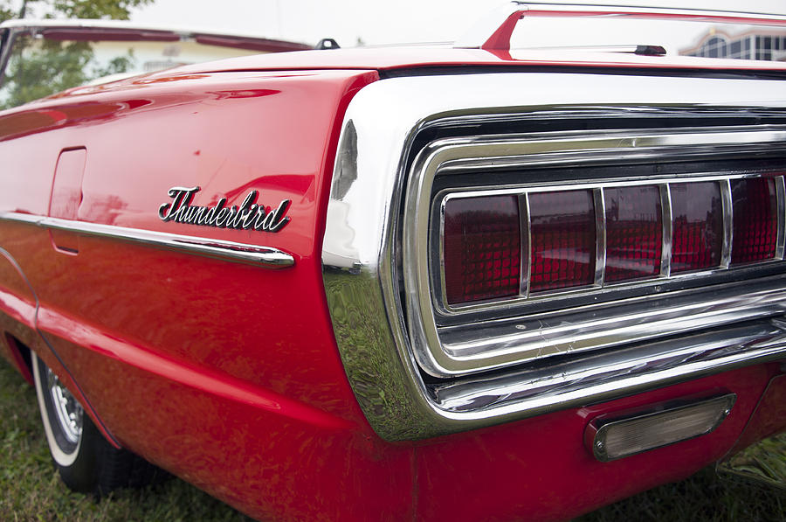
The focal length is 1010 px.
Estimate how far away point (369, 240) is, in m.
1.948
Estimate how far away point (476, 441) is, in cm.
215.7
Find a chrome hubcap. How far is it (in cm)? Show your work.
Location: (65, 408)
Opposite edges: (47, 368), (78, 441)
Size in pixels = √((78 − 47)² + (441 − 368)²) = 79 px
True size ≈ 28.2 cm
Distance from the camera = focal length × true size ÷ size in pixels = 1010 × 28.2 ÷ 79 = 360.5 cm
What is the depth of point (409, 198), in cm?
198.7
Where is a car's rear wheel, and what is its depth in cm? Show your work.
Location: (84, 442)
Opposite edges: (33, 353), (122, 486)
Size in pixels = √((122 − 33)² + (486 − 353)²) = 160 px
True size ≈ 54.5 cm
Distance from the camera = focal length × true size ÷ size in pixels = 1010 × 54.5 ÷ 160 = 344.0 cm
